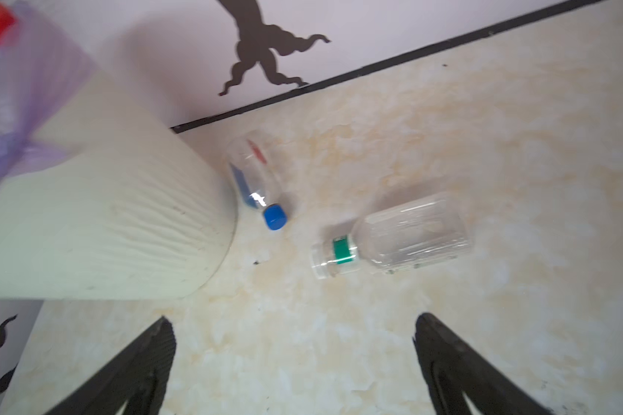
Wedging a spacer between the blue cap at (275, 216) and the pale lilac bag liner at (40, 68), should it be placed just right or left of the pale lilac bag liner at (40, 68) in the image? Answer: right
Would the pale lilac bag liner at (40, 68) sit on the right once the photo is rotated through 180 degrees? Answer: yes
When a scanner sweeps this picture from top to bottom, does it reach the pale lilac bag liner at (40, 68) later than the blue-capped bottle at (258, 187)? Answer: no
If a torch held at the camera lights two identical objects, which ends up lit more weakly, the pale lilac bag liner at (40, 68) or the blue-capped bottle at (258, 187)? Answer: the blue-capped bottle
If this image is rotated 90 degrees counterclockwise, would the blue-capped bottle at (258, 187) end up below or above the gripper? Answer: below
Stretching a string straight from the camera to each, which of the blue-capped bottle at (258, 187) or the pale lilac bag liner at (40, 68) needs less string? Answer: the pale lilac bag liner
